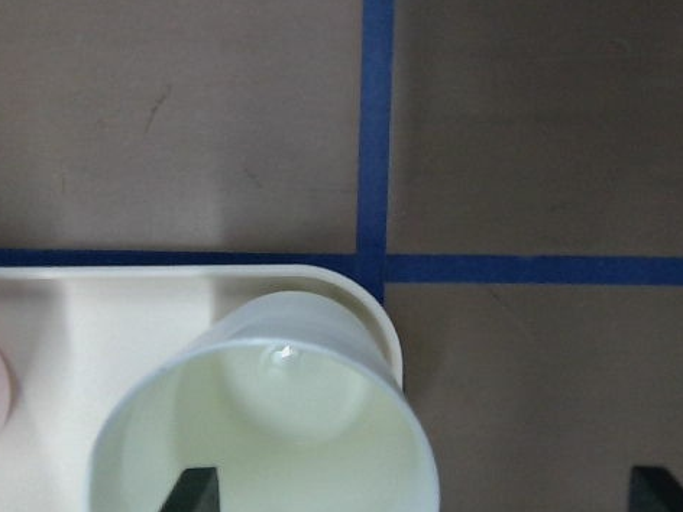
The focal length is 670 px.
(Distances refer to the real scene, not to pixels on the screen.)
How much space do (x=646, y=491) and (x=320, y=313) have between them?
0.10m

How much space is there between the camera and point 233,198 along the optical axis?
8.69 inches

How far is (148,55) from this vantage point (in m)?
0.21

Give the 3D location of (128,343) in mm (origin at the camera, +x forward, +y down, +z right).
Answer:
(229, 29, -71)

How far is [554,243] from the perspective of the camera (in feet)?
0.73

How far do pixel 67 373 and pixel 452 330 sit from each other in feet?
0.43

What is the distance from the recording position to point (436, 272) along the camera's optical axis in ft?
0.74

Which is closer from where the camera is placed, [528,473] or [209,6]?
[209,6]

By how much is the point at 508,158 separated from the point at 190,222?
0.349 feet

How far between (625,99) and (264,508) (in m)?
0.17

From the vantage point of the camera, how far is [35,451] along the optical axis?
237 mm

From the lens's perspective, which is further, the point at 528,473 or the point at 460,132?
the point at 528,473

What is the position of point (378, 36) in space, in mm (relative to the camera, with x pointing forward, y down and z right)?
(210, -69, 12)

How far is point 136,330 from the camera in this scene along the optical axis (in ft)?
0.75

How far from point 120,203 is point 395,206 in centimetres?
8.9

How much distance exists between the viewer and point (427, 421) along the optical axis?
0.24 meters

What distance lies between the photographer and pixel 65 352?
0.753 ft

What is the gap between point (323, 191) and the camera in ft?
0.72

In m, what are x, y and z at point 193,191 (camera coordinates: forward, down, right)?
(0.220, -0.021, -0.048)

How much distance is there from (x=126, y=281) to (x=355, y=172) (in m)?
0.08
